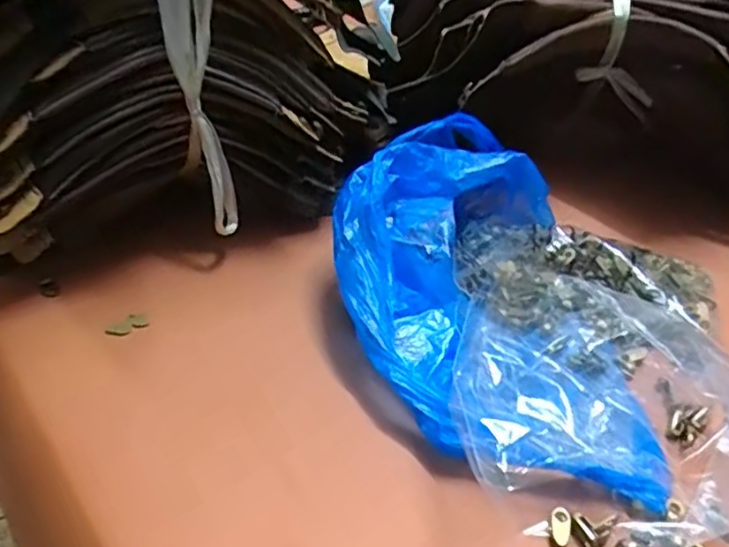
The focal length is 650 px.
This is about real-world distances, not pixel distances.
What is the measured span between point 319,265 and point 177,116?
0.429ft

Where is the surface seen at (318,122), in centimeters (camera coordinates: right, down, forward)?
(-3.0, -9.8, 41.8)

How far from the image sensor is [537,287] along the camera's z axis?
412 mm

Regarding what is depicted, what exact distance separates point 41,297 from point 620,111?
0.469 m

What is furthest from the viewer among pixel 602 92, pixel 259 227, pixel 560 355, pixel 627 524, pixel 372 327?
pixel 602 92

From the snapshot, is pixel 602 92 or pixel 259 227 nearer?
pixel 259 227

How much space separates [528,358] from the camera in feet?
1.199

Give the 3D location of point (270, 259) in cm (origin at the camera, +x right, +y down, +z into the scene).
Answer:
(-6.3, -0.9, 43.3)

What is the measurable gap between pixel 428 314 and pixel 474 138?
0.139 m

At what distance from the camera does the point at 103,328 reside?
14.86 inches

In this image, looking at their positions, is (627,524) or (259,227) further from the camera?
(259,227)

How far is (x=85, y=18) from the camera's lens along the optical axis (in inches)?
13.20

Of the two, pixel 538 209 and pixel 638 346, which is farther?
pixel 538 209

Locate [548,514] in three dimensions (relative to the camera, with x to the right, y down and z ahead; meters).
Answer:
(0.083, 0.109, 0.292)

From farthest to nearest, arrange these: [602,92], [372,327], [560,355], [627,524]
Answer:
[602,92] > [560,355] > [372,327] > [627,524]

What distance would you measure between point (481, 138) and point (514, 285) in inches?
4.08

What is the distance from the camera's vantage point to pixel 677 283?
0.407 meters

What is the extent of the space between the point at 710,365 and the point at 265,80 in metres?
0.323

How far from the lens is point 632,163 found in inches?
22.62

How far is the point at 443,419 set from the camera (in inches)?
12.07

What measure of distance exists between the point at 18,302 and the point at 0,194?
0.071m

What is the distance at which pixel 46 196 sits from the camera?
0.361 m

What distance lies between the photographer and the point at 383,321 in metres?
0.345
